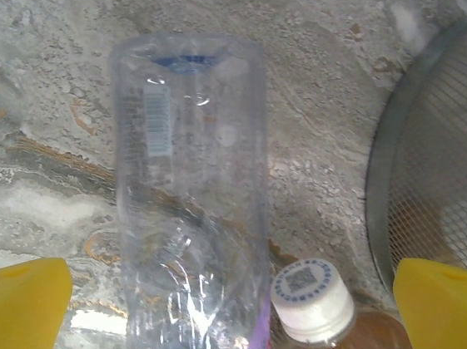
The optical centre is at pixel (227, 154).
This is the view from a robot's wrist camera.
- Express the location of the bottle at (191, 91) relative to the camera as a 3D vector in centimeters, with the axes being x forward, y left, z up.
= (14.6, 1.6, 2.8)
